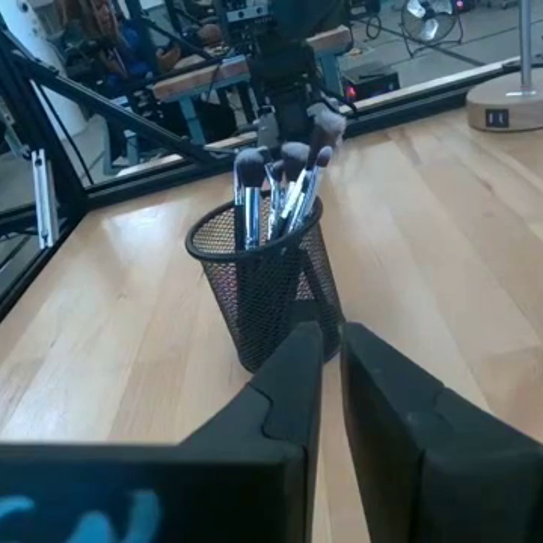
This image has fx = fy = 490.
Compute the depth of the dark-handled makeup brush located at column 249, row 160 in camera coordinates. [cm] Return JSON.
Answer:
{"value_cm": 34.2}
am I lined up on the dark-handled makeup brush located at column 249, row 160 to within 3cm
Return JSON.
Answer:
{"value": false}
